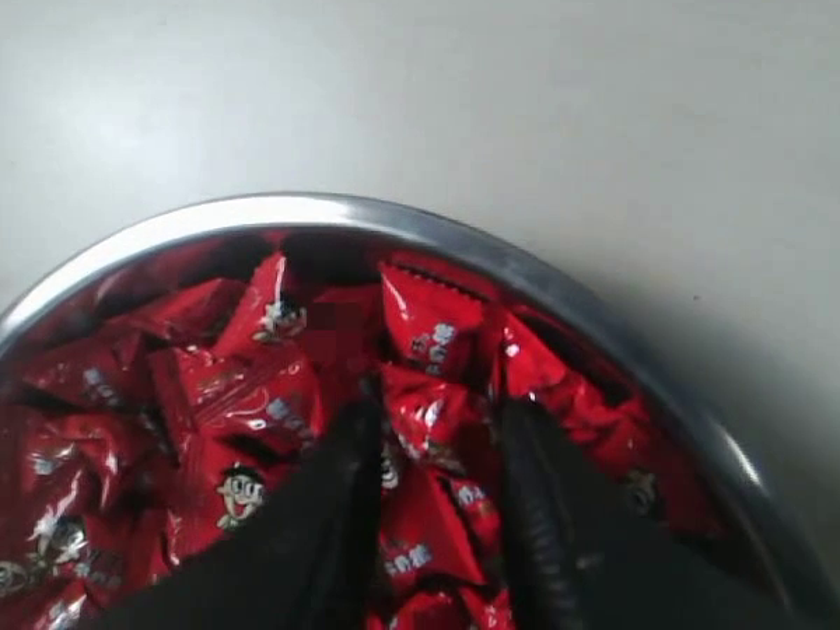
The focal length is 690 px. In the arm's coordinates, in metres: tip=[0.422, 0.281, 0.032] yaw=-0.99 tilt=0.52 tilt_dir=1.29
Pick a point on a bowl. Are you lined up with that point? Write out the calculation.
Bowl: pixel (333, 237)
Where the gripper would land: (478, 425)
Gap right in the image ~ -0.033 m
Gap up in the image ~ 0.039 m
Image right, in the arm's axes = (cos(yaw), sin(yaw)) = (cos(-0.99), sin(-0.99)) = (0.549, -0.836)
Image up, in the arm's axes = (-sin(yaw), cos(yaw)) = (0.836, 0.549)
Move = gap right * image right + gap up * image up = -0.033 * (0.549, -0.836) + 0.039 * (0.836, 0.549) = (0.014, 0.049) m
Goal = tip + move = (0.422, 0.281) + (0.014, 0.049) = (0.436, 0.330) m
Distance to move = sqrt(0.014**2 + 0.049**2) = 0.051 m
Lined up (within 0.02 m)? 0.051 >= 0.02, so no
